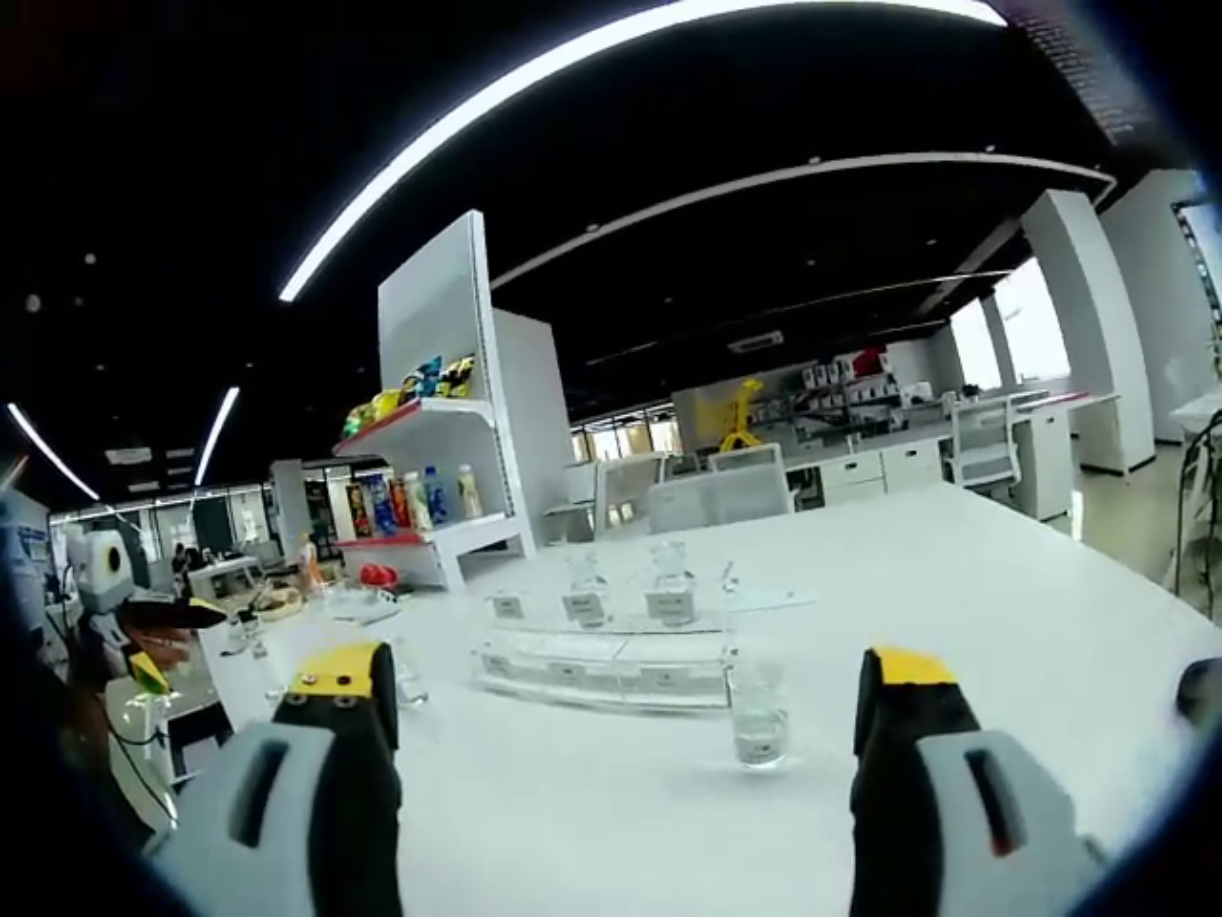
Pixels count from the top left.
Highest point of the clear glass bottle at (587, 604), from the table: 147 mm
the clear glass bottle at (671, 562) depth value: 416 mm
